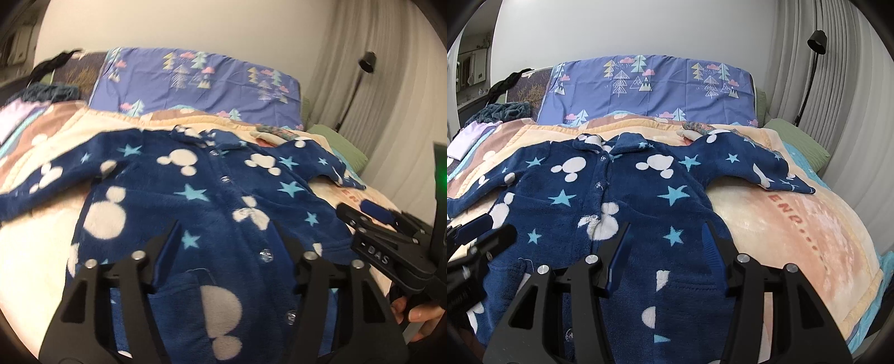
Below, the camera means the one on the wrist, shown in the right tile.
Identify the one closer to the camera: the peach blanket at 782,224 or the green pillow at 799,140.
The peach blanket

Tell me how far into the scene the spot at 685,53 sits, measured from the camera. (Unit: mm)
976 millimetres

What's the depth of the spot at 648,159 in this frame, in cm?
37.2 centimetres

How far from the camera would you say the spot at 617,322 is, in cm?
11.9 centimetres

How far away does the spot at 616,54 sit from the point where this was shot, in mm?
907 millimetres

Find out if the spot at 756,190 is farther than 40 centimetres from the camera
No

